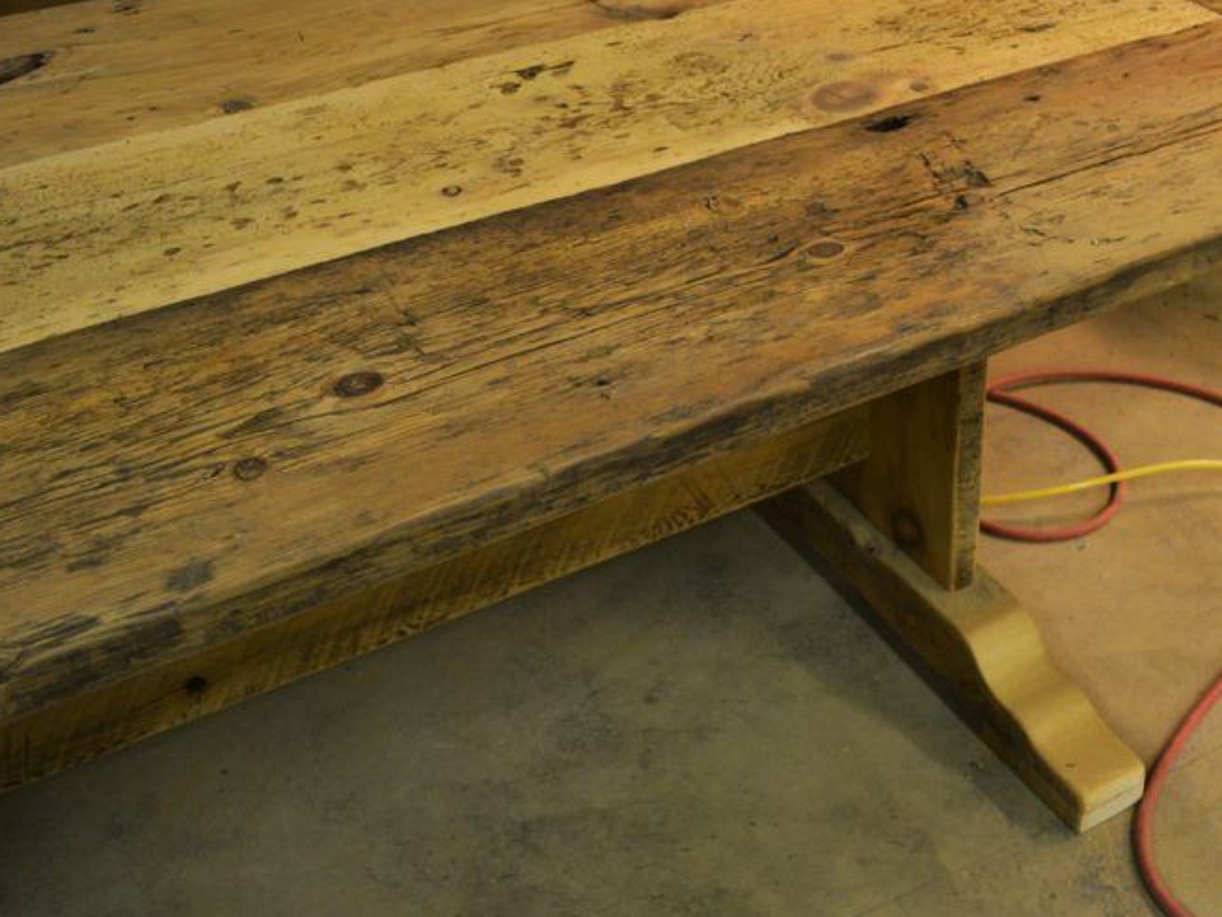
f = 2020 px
- What's the distance to the table leg @ (954, 599) from the camera position?
- The camera is 230 cm from the table leg @ (954, 599).
- Which one is less deep in the scene, the spot at pixel (865, 138) or the spot at pixel (600, 396)?
- The spot at pixel (600, 396) is nearer.
- Say whether the spot at pixel (60, 276) is located less than 270 cm from the camera that shot this. True or false?
- True.
